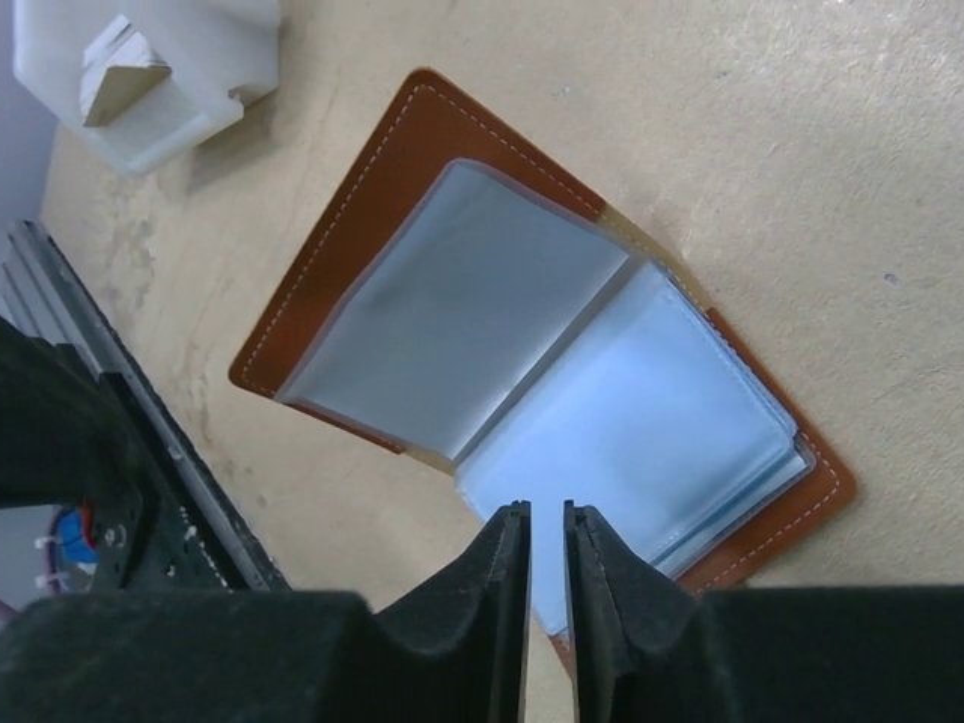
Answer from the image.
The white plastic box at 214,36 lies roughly 10.7 inches from the fingertips.
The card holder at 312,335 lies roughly 3.2 inches from the fingertips.
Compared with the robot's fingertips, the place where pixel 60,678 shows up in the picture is lower.
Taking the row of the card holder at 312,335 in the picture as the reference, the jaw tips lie below it.
